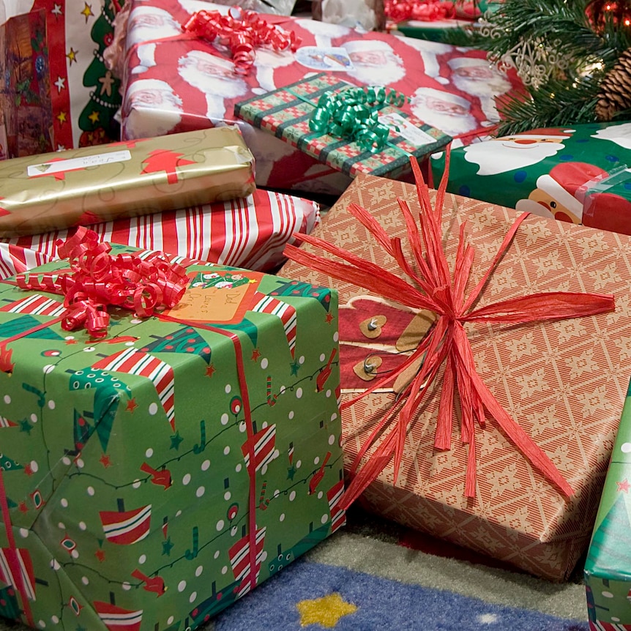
more remote of the red raffia bow seen at (443,332) and the white gift label seen at (77,162) ... The white gift label.
the green curly ribbon bow seen at (356,115) observed depth ... 1.393 m.
depth order the point at (613,77) vs the point at (391,430) - farther ... The point at (613,77).
the point at (570,487) z distance from camera ... 0.999 m.
